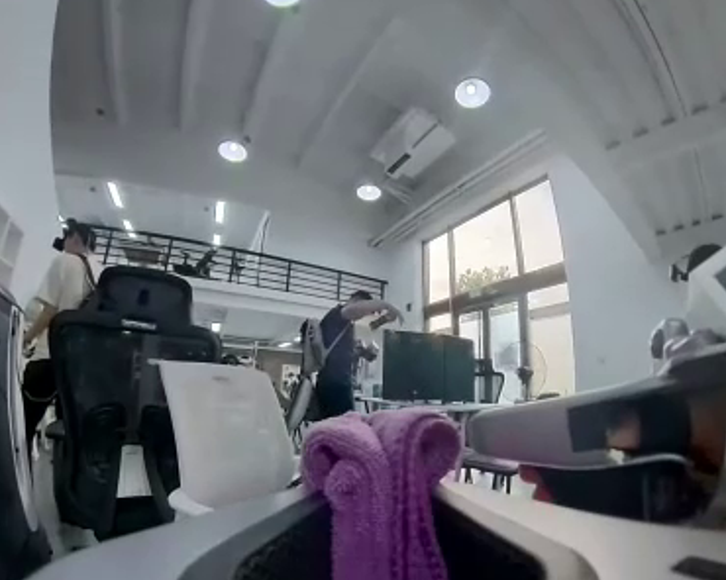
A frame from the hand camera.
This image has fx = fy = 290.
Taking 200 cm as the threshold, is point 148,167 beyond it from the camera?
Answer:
yep
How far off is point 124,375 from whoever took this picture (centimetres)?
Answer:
67.3 cm
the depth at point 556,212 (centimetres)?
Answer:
396.0 cm
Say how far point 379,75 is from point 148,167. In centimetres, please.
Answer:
447.1 cm
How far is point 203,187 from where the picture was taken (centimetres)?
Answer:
560.2 cm
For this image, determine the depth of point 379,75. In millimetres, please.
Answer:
4435 mm
